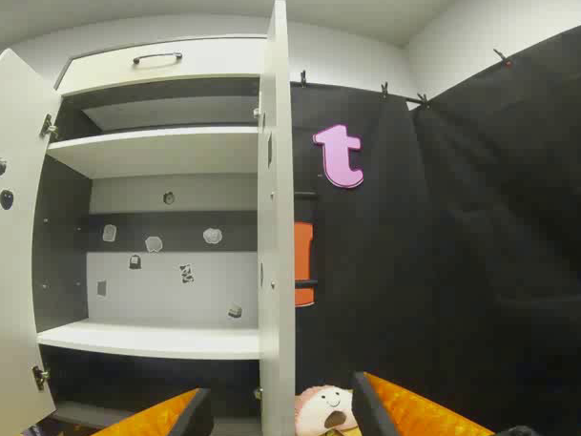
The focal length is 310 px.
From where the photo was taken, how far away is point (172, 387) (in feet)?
2.104

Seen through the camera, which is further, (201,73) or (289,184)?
(201,73)

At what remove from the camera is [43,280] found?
487 millimetres

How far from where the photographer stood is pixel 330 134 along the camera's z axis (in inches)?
46.95

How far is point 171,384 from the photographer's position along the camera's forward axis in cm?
65.8

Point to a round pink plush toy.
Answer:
(324,412)

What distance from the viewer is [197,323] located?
2.380ft

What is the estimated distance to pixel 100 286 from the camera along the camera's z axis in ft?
2.349

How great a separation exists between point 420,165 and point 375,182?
26.3 centimetres

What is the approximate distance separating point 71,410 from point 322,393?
2.072ft

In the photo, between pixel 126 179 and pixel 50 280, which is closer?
pixel 50 280

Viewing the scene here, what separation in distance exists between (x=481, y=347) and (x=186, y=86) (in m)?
1.274

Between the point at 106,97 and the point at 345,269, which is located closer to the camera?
the point at 106,97

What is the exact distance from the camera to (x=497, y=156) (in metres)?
0.954

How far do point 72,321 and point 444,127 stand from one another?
5.205 ft

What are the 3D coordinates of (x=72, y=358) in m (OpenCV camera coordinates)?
(-0.539, 0.374, 0.531)

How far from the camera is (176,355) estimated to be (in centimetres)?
41.6

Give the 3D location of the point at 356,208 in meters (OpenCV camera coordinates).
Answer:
(0.242, -0.043, 1.100)
